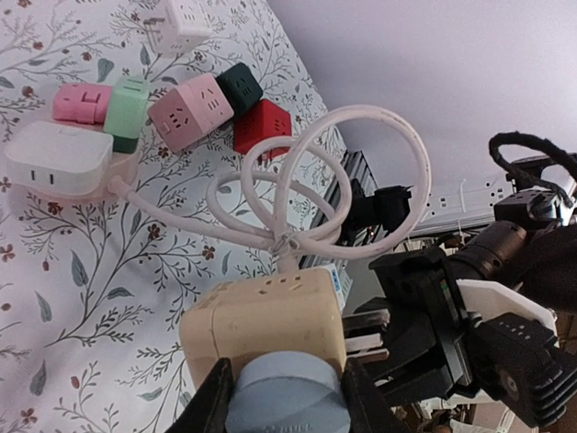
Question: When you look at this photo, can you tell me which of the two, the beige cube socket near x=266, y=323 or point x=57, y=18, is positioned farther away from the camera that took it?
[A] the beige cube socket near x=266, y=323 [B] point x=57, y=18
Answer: B

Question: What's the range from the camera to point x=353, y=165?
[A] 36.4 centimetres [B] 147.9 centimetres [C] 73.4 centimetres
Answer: C

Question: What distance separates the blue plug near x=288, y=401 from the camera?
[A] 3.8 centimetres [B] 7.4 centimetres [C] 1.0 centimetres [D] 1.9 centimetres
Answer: B

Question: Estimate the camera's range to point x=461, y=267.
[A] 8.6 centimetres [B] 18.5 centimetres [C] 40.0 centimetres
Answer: B

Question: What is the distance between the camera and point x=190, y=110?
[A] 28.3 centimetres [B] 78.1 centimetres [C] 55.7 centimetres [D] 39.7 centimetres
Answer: A

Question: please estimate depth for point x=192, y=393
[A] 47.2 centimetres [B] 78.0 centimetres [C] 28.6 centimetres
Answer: C

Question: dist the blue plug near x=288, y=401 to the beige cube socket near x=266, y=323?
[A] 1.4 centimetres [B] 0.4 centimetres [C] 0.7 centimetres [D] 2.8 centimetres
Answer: D

